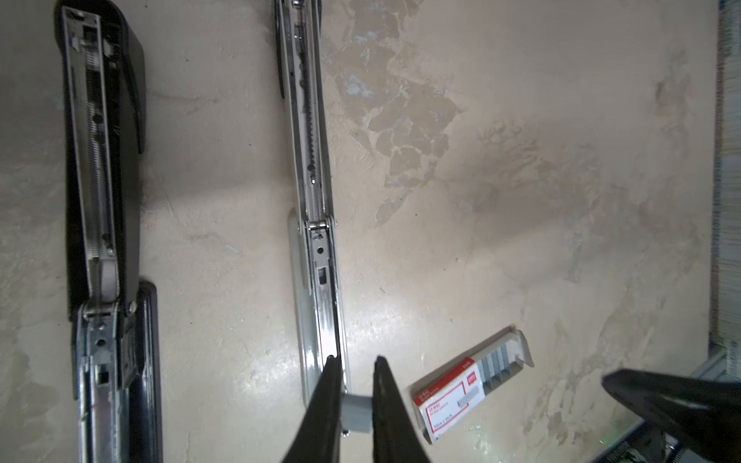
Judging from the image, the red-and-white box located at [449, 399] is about 6.7 centimetres long.
